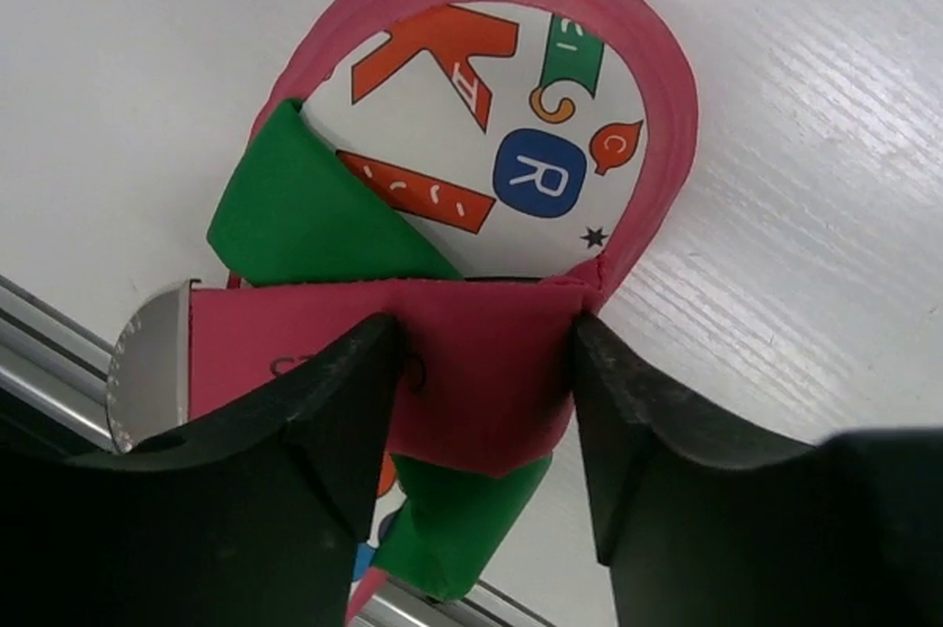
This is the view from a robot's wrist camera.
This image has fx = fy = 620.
(1) What's the sideways correction so the jaws line up with the flip-flop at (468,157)?
Solution: left by 0.003 m
(2) The green strap at (455,518): nearer than 0.07 m to the end effector's fingertips?
Solution: yes
(3) How much more must the gripper move forward for its fingers to be level with the flip-flop?
Solution: 0.032 m
